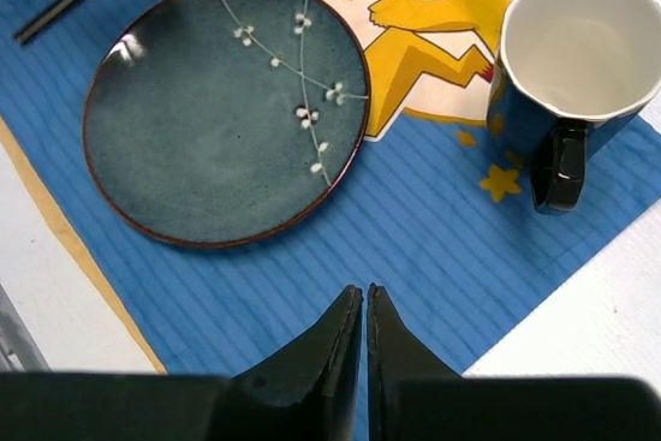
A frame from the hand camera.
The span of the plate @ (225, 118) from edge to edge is 8 in.
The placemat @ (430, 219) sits 13 in from the camera.
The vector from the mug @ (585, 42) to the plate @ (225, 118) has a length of 10 in.
